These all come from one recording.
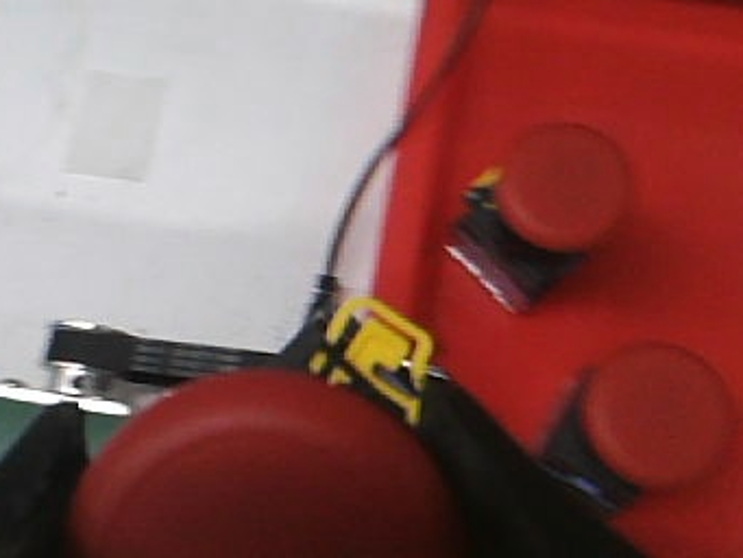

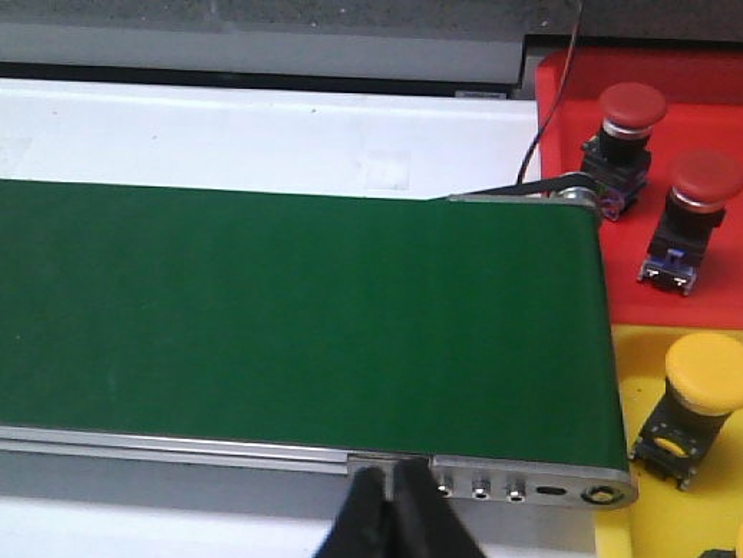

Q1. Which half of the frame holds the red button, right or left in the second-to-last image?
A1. Right

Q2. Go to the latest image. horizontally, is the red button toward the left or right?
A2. Right

